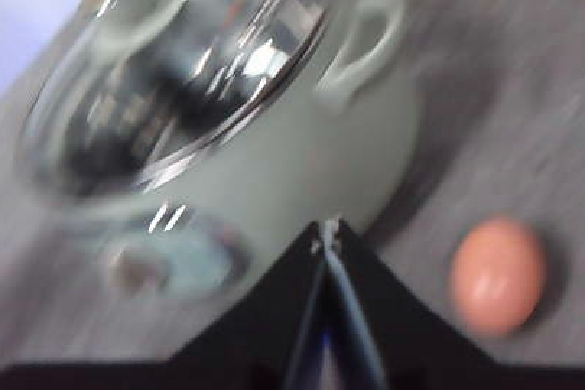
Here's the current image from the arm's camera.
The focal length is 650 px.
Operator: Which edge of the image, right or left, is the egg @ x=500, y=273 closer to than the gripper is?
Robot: right
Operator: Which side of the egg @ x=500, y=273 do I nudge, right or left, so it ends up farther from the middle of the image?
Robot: left
